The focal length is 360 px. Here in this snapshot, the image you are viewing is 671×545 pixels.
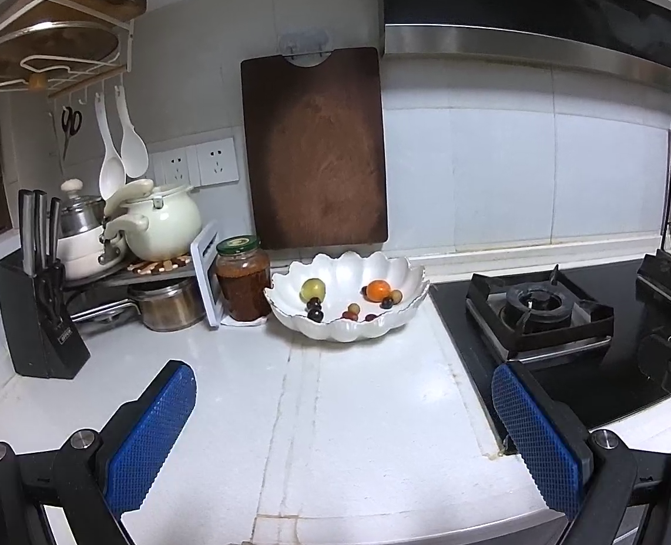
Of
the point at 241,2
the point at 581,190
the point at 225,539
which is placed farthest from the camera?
the point at 581,190

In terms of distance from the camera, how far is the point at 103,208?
1.974 ft

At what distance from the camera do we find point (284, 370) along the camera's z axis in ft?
1.692

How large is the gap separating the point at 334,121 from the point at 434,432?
0.548 meters

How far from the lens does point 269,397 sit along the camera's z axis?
46.1 centimetres

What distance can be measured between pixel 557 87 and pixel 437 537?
83.8cm

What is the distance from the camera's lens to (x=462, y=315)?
0.601 metres

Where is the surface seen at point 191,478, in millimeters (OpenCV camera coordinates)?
(-161, 231, 332)

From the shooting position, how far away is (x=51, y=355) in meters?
0.468

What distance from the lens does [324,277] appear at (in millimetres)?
733

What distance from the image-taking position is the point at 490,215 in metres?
0.731

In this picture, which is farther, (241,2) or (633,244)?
(633,244)

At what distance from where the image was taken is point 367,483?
322 mm

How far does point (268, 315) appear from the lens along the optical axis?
26.66 inches

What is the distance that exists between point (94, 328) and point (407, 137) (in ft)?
2.572

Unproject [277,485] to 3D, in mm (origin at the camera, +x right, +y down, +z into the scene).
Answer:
(-61, 223, 327)

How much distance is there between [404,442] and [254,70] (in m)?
0.660

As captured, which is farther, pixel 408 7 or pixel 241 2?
pixel 241 2

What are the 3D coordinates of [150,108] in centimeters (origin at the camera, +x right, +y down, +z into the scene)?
(-40.0, -34.7, 64.5)

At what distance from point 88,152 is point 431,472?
83.5cm

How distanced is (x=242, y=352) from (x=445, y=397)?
1.065 feet

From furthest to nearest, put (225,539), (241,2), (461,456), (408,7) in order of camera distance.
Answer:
(241,2)
(408,7)
(461,456)
(225,539)

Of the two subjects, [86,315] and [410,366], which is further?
[86,315]
